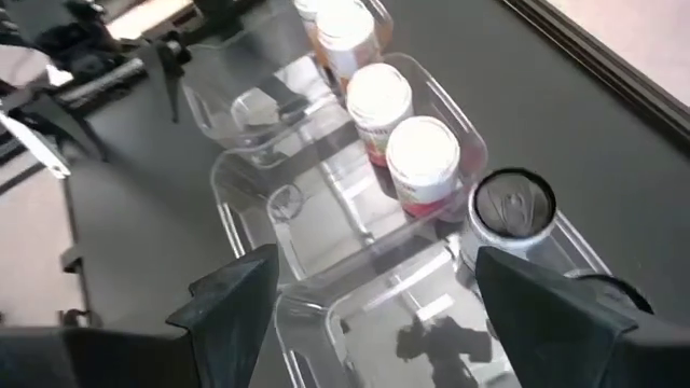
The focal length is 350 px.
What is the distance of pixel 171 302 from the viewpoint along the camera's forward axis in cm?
45.5

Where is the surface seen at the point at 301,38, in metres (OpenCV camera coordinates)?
(-0.073, -0.255, 0.563)

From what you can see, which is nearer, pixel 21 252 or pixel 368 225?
pixel 368 225

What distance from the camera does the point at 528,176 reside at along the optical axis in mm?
241

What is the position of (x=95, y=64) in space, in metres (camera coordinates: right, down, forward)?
(-0.263, -0.139, 0.363)

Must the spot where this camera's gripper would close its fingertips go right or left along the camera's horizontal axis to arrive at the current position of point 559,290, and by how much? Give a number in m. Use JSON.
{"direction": "right", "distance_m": 0.035}

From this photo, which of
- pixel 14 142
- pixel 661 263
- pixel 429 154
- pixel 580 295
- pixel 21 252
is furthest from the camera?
pixel 14 142

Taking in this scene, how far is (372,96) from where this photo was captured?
0.333 metres

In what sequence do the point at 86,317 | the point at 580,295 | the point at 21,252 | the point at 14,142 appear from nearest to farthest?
1. the point at 580,295
2. the point at 86,317
3. the point at 21,252
4. the point at 14,142

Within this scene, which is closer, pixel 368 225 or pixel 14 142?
pixel 368 225

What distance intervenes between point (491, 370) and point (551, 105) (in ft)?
1.028

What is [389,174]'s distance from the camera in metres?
0.443

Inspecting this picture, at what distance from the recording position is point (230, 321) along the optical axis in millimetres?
72

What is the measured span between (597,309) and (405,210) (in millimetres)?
350

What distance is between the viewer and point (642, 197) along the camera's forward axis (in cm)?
36.6

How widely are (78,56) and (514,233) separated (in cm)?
43.9

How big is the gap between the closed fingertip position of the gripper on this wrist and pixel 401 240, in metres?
0.306

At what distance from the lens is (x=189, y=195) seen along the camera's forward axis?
0.511 m

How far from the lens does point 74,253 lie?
0.521 m

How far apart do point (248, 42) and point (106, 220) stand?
0.365 metres

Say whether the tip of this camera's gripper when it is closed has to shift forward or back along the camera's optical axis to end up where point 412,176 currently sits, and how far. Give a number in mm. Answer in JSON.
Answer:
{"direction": "forward", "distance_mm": 189}

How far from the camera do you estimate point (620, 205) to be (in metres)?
0.368

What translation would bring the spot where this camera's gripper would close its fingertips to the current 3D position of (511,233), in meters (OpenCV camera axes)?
(0.099, 0.006, 0.122)

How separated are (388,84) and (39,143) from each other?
0.592 metres

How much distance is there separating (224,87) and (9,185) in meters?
0.432

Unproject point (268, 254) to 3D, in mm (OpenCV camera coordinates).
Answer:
(-21, 16, 95)

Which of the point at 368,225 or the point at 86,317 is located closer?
the point at 368,225
